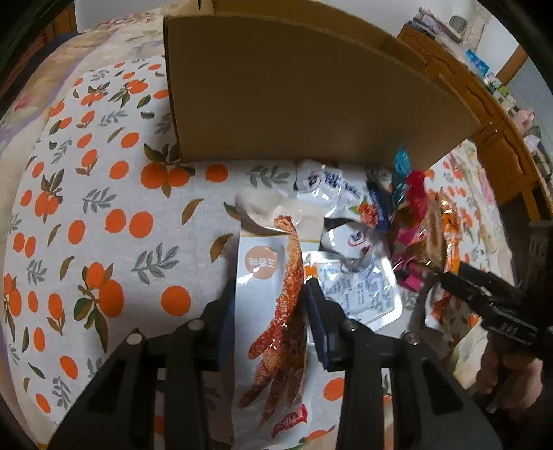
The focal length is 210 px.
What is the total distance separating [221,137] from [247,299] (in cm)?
11.3

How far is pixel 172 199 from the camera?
0.15m

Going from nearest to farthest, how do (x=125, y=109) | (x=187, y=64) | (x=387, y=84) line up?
(x=187, y=64) → (x=387, y=84) → (x=125, y=109)

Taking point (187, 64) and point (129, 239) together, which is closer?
point (187, 64)

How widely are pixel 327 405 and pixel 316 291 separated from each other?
109 mm

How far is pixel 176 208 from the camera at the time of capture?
149mm

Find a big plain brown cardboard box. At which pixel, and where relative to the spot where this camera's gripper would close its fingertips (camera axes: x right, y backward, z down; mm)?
[294,100], offset (13, 12, -117)

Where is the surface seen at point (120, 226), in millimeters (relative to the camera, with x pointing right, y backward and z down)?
(-118, -132, -3)

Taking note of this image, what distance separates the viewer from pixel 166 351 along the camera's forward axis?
6.4 centimetres

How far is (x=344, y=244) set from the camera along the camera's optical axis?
5.60 inches

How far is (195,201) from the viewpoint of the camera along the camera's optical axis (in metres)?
0.15

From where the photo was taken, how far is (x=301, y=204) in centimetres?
14.2

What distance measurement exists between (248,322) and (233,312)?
0.041 feet

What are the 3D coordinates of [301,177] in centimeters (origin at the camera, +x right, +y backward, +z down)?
(2.3, -17.8, -4.5)

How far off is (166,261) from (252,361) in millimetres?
88

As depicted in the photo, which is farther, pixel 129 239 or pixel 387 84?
pixel 129 239

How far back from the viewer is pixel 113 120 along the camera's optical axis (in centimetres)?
16.1

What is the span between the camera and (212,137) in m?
0.14
